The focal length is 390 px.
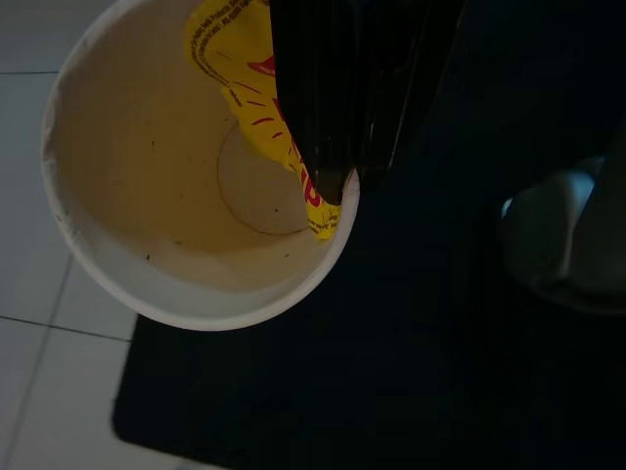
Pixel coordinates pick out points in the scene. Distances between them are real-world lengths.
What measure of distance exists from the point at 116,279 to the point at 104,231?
18 mm

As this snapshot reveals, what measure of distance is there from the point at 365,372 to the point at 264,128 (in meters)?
0.278

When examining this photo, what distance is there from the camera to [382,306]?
1.200ft

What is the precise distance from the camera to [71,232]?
0.103m

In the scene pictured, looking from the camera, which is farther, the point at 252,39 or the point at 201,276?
the point at 201,276

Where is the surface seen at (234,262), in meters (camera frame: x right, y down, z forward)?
(-0.030, 0.008, 0.147)

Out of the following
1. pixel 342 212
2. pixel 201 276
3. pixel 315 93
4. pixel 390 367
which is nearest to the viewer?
pixel 315 93

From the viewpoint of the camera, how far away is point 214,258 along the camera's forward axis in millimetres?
142

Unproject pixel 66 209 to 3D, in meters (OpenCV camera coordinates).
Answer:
(-0.067, -0.009, 0.104)

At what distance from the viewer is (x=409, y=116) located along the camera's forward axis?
0.068 meters

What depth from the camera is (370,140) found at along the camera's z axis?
0.073m

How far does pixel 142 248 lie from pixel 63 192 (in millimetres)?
28

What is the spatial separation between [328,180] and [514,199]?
0.274m

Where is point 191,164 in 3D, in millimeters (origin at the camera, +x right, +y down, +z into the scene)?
(-47, -30, 149)

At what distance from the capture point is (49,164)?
0.332ft

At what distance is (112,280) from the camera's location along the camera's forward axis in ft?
0.349

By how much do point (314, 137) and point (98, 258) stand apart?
7.5cm

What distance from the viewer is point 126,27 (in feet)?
0.318

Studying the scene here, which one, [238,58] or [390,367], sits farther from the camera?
[390,367]

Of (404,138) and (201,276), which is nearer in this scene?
(404,138)

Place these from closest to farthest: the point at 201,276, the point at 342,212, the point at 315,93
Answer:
the point at 315,93
the point at 342,212
the point at 201,276

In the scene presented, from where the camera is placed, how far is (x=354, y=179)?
0.085 metres

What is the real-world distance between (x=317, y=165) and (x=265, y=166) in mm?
97
